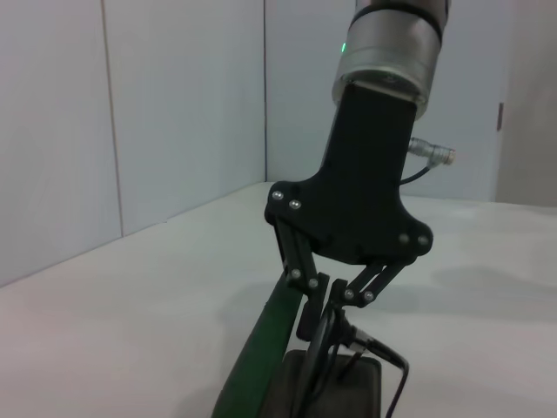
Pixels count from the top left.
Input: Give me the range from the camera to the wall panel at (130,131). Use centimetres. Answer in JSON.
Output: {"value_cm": 63.8}
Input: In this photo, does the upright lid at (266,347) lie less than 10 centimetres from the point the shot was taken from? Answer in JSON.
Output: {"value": false}
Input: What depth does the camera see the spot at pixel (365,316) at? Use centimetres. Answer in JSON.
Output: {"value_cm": 45.3}
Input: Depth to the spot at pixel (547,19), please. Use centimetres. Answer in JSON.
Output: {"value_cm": 83.0}
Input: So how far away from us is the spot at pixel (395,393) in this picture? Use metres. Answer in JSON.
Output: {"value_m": 0.348}
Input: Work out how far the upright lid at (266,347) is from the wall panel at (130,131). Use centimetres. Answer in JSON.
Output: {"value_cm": 44.9}
